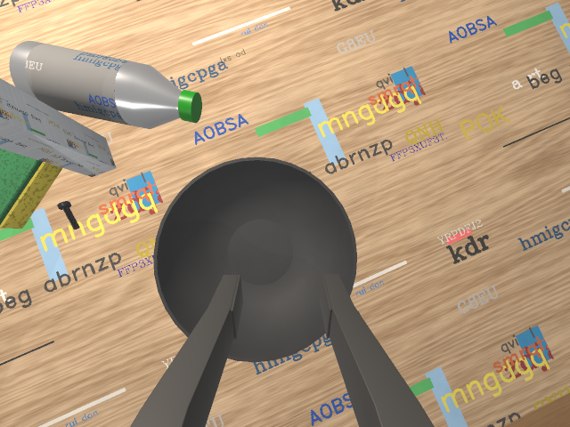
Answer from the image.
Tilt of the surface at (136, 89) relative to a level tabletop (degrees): 30 degrees
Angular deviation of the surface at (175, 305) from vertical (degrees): 13 degrees
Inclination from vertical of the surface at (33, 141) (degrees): 0 degrees
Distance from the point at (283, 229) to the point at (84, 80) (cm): 23 cm
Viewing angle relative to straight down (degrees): 5 degrees
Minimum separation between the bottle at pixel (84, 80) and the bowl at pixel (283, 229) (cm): 7 cm
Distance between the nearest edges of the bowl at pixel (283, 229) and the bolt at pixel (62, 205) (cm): 12 cm
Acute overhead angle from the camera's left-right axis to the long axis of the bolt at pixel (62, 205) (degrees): 59 degrees
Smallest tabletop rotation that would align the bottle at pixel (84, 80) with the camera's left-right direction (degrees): 11 degrees
